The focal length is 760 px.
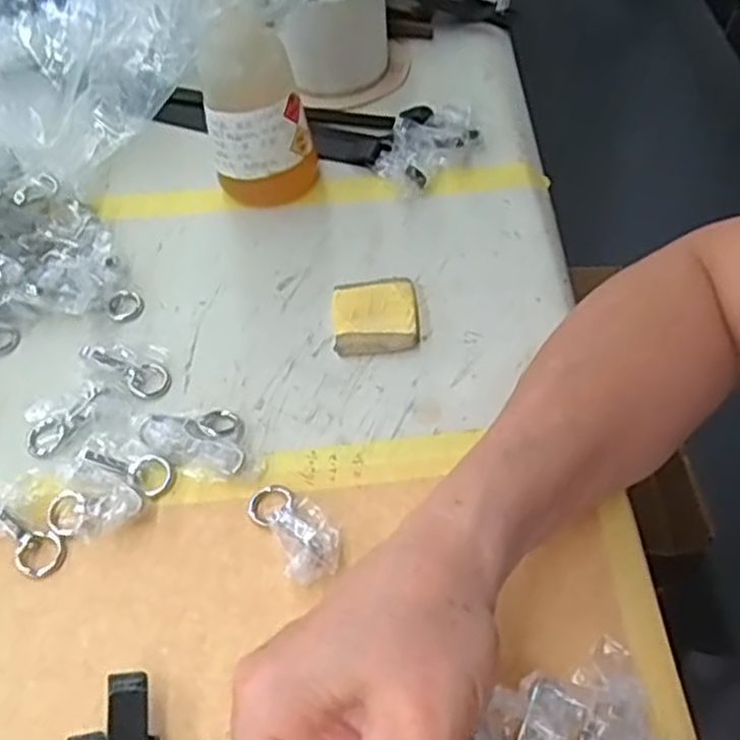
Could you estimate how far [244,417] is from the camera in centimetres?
40.4

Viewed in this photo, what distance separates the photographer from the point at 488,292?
446 millimetres

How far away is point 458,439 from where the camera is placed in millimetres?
379

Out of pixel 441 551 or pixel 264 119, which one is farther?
pixel 264 119

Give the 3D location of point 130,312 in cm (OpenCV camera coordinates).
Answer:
(-14.3, -3.4, 45.7)

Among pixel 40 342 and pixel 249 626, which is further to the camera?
pixel 40 342

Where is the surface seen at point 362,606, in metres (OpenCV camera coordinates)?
(-0.002, 0.073, 0.233)

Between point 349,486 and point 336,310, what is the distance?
112 millimetres

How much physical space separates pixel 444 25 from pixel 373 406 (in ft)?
1.198

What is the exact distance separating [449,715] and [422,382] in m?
0.213

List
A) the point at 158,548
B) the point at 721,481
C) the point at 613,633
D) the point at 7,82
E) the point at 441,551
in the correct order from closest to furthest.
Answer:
the point at 441,551 → the point at 613,633 → the point at 158,548 → the point at 7,82 → the point at 721,481

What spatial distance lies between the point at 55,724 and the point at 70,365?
0.191m

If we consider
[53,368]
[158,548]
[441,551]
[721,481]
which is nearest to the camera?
[441,551]

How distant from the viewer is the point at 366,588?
0.239m

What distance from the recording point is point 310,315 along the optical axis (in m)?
0.444

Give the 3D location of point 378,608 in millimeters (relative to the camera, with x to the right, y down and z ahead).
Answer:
(3, 73, 231)

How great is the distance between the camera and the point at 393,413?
396 mm

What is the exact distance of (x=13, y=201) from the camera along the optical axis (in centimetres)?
48.5

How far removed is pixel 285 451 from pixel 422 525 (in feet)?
0.466

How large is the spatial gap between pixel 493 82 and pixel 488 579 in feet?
1.362

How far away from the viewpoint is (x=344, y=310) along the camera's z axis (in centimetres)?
43.4

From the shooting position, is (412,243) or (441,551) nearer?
(441,551)

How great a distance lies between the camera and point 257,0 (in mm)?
405
